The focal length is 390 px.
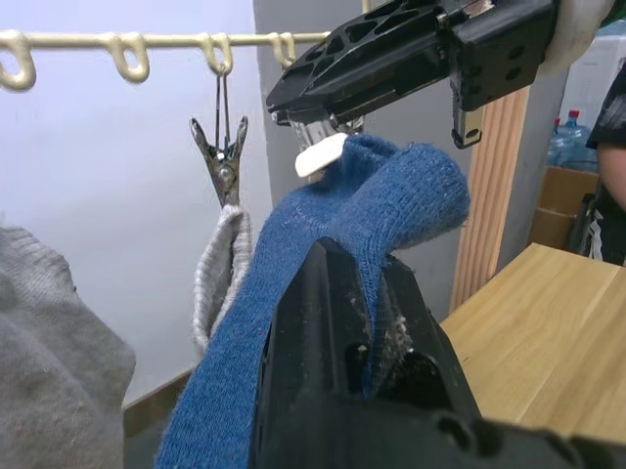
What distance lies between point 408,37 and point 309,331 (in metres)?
0.118

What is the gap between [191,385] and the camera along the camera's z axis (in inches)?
3.86

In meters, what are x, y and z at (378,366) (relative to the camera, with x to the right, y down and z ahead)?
(0.011, 0.023, 0.066)

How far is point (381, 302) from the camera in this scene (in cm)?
7.2

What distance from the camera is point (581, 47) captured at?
5.00 inches

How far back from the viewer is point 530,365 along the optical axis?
13.70 inches

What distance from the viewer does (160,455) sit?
89 mm

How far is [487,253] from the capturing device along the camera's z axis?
0.510 metres

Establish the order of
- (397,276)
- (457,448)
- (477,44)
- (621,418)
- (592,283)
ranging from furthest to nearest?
(592,283)
(621,418)
(477,44)
(397,276)
(457,448)

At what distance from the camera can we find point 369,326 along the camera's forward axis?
0.065 m

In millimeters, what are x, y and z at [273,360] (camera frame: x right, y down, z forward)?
(-6, 21, 63)

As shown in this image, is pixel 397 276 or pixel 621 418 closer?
pixel 397 276

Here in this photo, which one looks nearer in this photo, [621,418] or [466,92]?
[466,92]

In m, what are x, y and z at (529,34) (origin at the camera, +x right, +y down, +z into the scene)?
(0.069, -0.063, 0.121)

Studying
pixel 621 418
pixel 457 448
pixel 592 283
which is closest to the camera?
pixel 457 448

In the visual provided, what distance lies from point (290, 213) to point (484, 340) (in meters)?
0.334

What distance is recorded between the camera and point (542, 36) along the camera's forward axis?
0.403ft

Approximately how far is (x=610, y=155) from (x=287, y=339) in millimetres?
959

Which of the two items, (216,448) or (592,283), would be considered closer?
(216,448)

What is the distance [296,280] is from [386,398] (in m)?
0.027

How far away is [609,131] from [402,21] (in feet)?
2.813

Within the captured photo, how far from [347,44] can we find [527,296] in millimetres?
382

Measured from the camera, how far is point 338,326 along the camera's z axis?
0.063 m
